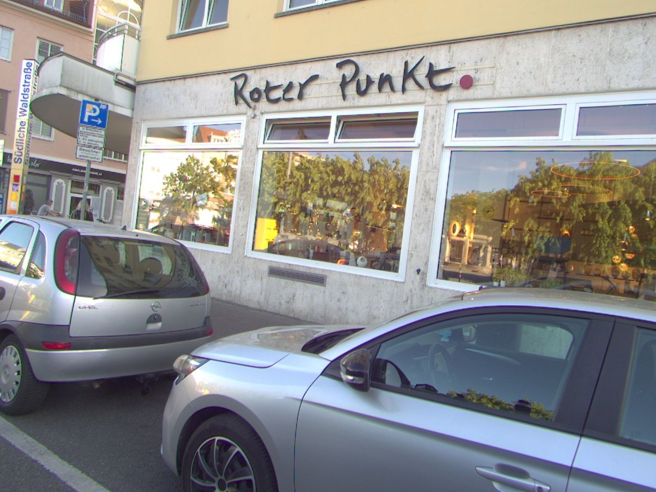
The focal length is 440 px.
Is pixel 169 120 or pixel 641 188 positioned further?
pixel 641 188

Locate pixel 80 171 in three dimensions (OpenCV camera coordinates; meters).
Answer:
(-13.73, -3.99, 25.29)

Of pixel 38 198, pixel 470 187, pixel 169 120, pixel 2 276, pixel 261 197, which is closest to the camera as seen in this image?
pixel 2 276

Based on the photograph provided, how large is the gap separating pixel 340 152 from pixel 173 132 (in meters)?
5.76

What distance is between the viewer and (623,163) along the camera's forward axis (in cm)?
588

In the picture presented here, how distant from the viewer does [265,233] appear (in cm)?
868

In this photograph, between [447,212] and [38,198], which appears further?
[38,198]

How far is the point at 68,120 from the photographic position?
39.2 ft

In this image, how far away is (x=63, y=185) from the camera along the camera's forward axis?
983 inches

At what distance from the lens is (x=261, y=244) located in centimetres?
860

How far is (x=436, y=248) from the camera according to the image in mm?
6344

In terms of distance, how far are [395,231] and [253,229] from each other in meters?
17.1

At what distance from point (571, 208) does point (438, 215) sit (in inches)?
407

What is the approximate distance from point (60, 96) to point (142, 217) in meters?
2.85

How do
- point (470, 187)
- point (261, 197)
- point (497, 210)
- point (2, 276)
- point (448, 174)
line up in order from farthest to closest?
point (470, 187)
point (497, 210)
point (261, 197)
point (448, 174)
point (2, 276)

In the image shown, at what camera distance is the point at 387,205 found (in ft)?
42.2

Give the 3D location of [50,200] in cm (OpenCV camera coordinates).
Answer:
(-1503, -239, 2469)

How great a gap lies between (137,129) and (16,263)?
7.15 metres

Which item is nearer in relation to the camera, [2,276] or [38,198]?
[2,276]

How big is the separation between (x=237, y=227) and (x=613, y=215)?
12467 mm

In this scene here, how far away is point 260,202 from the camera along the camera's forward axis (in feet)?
27.4

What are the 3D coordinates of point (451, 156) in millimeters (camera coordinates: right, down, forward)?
(1781, -1246, 6287)

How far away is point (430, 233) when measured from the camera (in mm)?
6372
